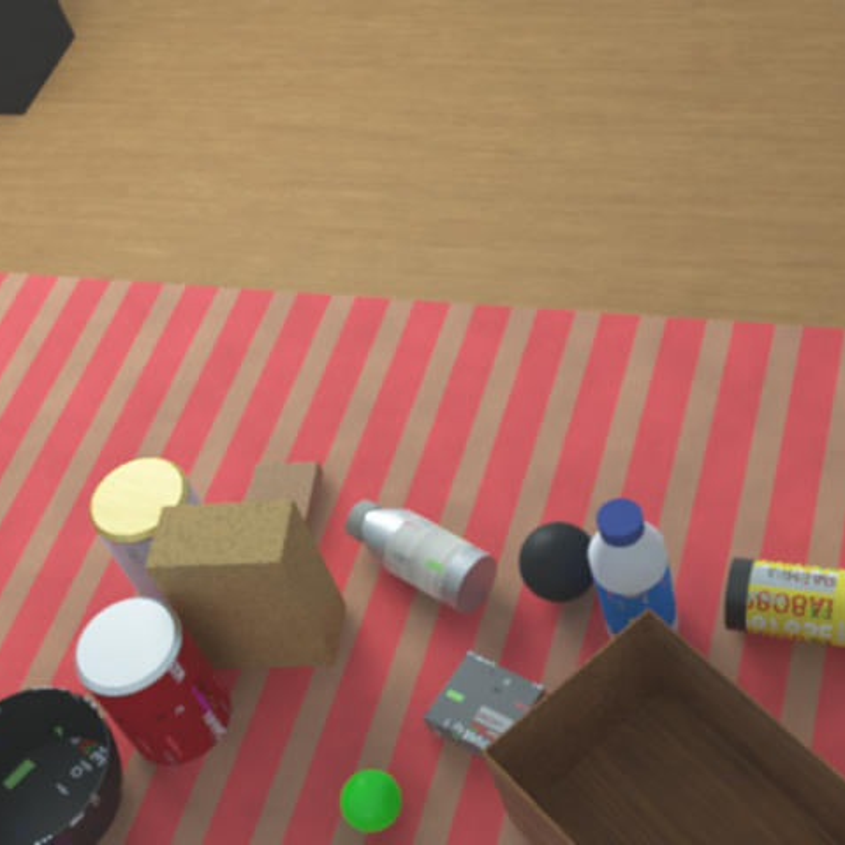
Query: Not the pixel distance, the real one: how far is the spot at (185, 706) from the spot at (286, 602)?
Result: 9.5 centimetres
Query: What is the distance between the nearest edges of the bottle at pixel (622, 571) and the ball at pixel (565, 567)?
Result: 1.2 centimetres
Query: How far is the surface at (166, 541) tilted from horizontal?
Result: 0 deg
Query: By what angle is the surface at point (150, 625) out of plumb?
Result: 90 deg
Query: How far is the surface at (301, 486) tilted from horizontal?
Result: 1 deg
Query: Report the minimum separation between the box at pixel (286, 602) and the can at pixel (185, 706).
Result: 0.7 centimetres
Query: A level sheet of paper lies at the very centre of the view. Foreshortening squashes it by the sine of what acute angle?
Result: 49 deg
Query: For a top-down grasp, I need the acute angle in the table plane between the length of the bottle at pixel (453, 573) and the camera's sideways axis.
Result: 40 deg
